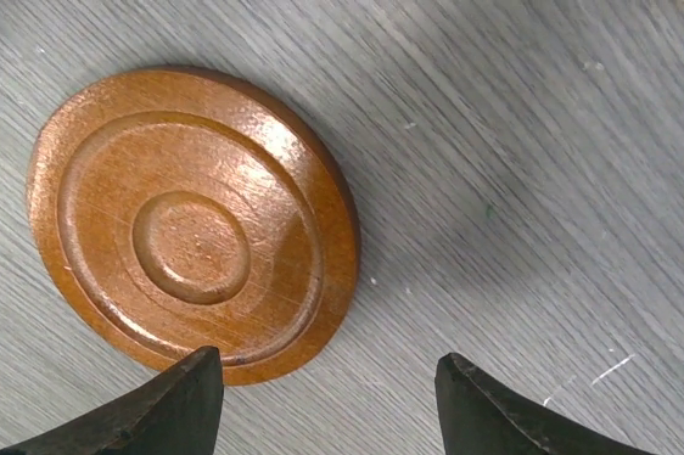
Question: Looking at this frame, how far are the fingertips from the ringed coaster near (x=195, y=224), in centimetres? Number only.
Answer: 6.3

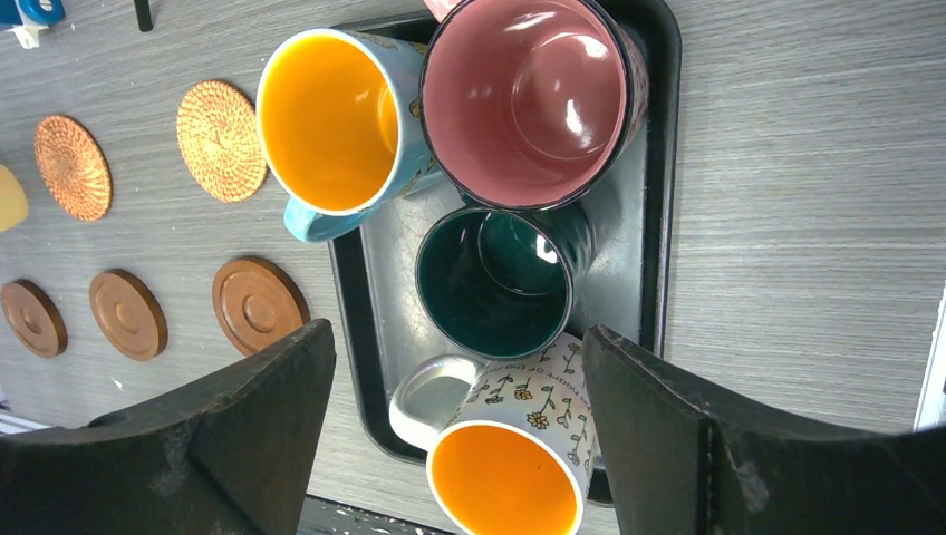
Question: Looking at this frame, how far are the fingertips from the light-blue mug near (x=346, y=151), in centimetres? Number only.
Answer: 18.1

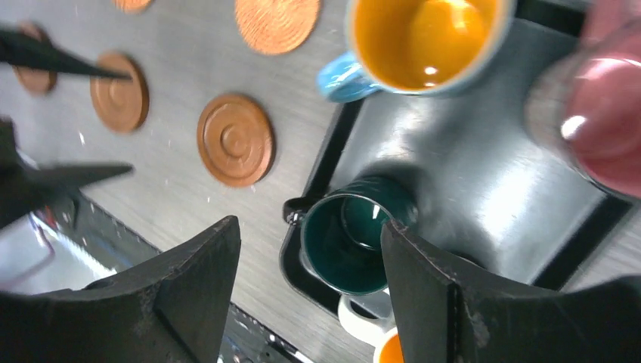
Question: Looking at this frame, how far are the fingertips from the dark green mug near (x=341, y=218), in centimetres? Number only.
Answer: 20.1

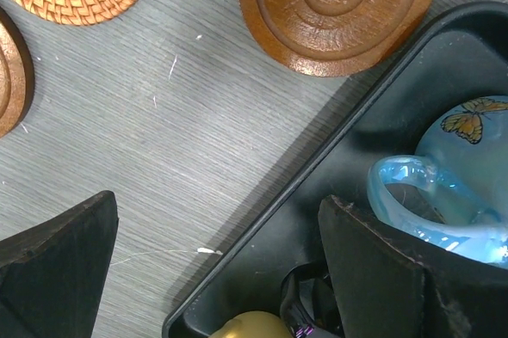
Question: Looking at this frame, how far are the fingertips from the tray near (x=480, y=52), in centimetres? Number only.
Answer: 19.4

